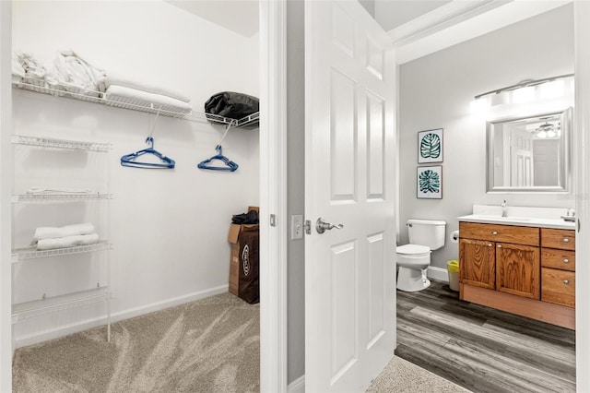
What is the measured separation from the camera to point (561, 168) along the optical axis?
8.86 ft

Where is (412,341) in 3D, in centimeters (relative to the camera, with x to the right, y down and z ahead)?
(84, 104, 206)

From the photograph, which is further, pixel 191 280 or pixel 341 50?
pixel 191 280

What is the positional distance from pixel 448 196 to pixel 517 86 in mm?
1286

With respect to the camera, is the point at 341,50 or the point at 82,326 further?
the point at 82,326

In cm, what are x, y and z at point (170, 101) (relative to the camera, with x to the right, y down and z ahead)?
(-101, -77, 232)

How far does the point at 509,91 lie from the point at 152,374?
3.84 metres

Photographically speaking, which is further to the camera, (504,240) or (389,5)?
(504,240)

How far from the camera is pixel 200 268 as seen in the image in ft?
9.32

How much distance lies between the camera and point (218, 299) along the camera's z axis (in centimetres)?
282

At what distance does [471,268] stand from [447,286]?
58 cm

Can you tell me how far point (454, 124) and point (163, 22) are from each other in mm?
3219

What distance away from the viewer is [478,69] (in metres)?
3.18

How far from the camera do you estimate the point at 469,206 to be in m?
3.27

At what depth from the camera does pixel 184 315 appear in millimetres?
2463

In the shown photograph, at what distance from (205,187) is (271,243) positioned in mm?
1754

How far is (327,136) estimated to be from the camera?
3.99 feet

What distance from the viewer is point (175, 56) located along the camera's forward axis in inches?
104

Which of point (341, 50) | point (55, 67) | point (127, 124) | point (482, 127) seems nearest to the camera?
point (341, 50)

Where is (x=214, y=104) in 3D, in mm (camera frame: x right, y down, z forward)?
(-753, -857, 2693)

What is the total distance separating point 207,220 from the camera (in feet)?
9.53

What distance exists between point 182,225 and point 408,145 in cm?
294

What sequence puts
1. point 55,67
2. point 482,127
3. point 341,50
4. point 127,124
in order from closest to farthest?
point 341,50, point 55,67, point 127,124, point 482,127
